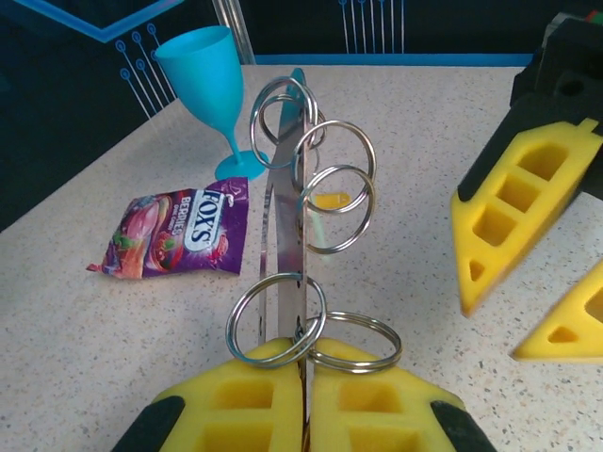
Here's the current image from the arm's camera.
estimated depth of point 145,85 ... 0.657 metres.
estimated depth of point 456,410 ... 0.060 metres.
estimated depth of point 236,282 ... 0.359 metres.
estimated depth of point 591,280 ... 0.097 metres.
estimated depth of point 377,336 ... 0.289 metres.
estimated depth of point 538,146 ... 0.109 metres.
